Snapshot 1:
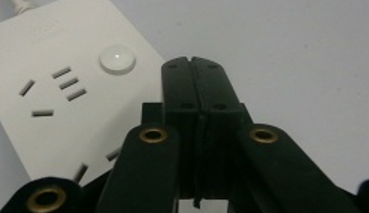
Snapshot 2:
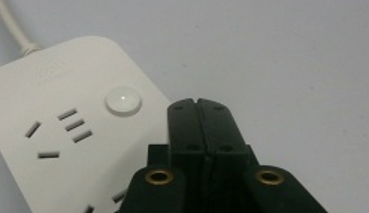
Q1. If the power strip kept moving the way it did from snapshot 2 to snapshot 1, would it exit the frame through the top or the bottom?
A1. the top

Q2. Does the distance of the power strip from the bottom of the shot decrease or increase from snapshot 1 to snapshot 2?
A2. decrease

